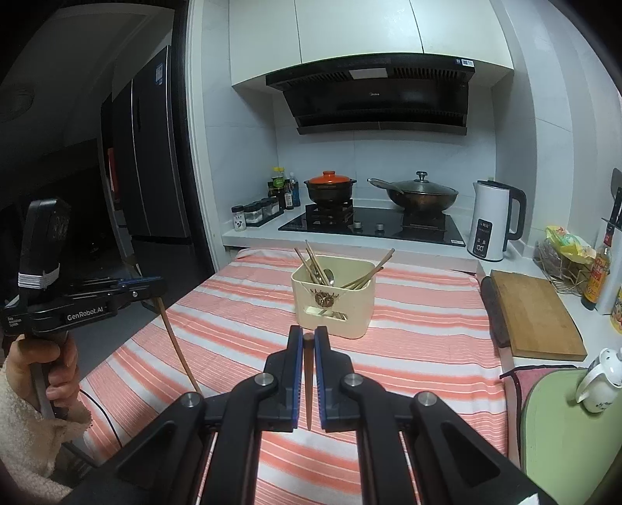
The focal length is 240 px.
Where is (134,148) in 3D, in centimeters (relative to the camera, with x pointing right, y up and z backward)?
(-101.4, 70.9, -100.0)

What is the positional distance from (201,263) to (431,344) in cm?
102.4

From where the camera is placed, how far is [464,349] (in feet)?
1.28

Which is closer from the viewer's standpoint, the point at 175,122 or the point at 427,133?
the point at 175,122

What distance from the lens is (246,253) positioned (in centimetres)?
92.4

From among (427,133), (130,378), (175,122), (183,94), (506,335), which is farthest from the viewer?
(427,133)

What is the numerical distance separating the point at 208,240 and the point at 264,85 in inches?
33.50

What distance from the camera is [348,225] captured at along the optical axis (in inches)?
38.20

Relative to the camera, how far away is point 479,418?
250 mm

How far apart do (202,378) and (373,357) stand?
0.34m

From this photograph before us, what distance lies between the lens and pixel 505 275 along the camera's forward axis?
0.48m

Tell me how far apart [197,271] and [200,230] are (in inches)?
10.10

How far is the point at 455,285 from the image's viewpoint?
0.60 m

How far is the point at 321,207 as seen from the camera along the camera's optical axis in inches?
42.57

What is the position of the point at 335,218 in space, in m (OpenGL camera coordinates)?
(0.126, 0.222, -1.040)

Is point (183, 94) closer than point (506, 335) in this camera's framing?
No

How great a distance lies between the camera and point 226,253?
1.07 metres

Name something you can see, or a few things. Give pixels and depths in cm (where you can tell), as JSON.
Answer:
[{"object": "kettle", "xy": [496, 221], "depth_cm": 54.3}, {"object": "small teapot", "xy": [600, 379]}, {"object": "cutting board", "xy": [536, 315]}, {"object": "green mat", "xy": [563, 427]}]
